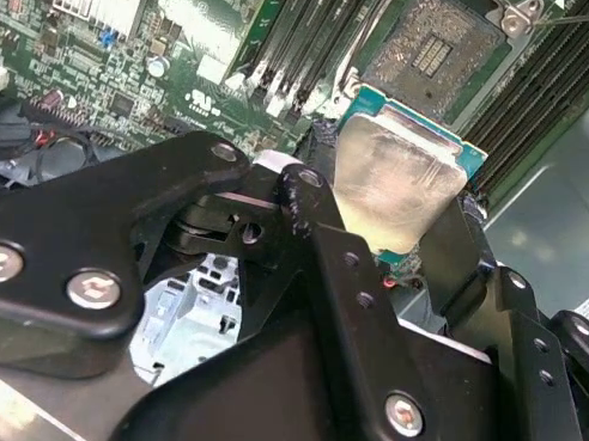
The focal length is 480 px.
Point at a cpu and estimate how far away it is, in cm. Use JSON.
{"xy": [401, 172], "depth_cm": 14.4}
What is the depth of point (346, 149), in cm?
14.1
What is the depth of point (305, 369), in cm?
6.9
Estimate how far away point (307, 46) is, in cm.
24.2
